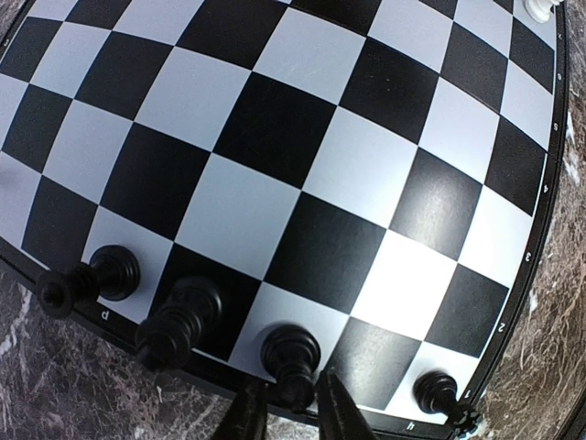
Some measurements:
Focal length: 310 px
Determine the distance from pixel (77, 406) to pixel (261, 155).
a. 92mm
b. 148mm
b.
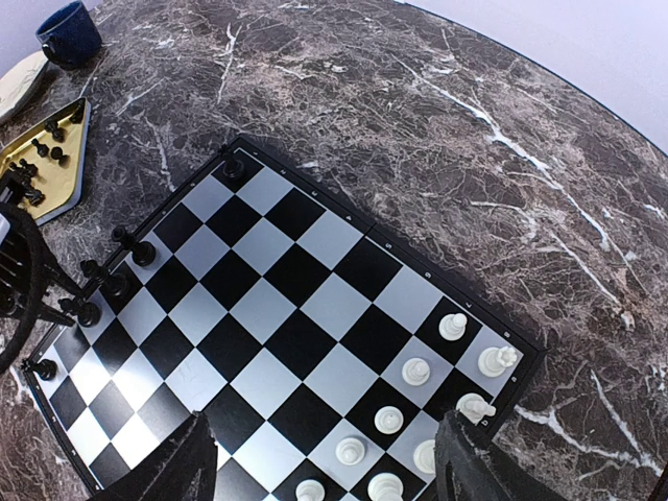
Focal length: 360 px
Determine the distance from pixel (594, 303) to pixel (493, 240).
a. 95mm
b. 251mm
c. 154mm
a.
